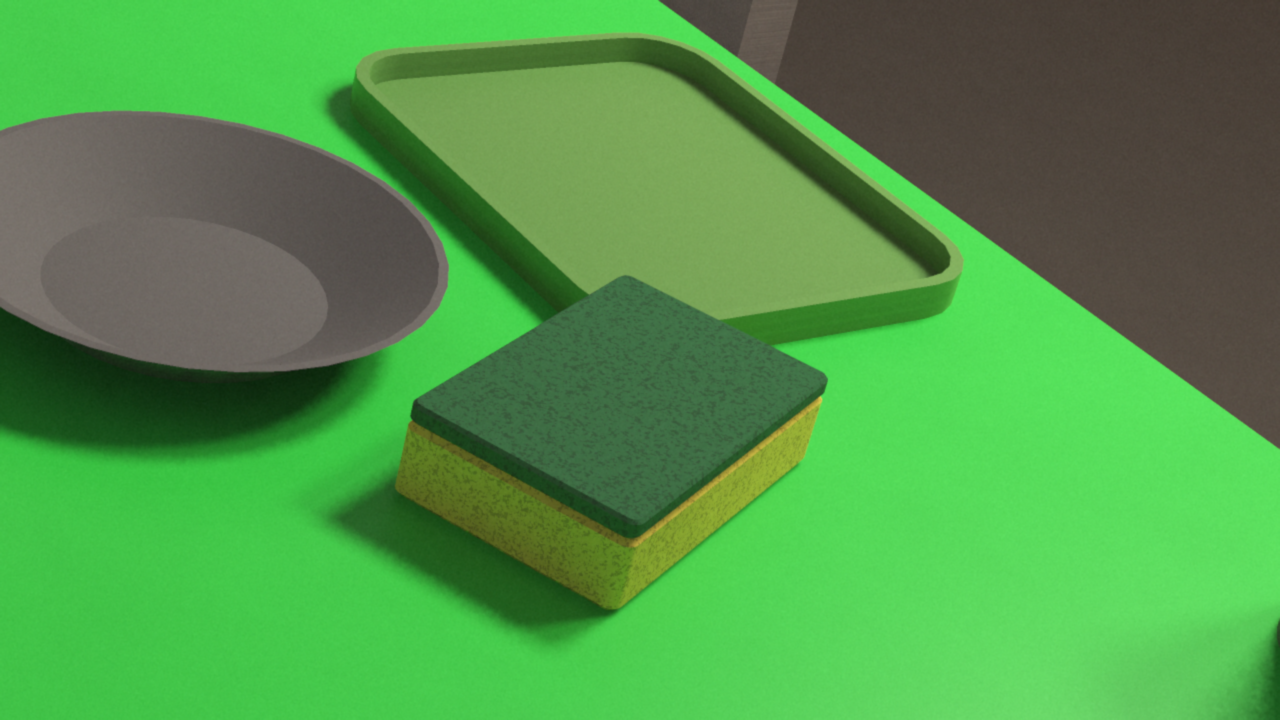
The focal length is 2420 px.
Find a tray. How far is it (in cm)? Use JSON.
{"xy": [653, 182], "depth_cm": 83.5}
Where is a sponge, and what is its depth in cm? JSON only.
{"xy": [610, 438], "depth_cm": 63.7}
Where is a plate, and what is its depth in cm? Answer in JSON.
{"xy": [207, 246], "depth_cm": 72.7}
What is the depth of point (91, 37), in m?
0.839
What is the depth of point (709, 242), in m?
0.806
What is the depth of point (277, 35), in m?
0.875
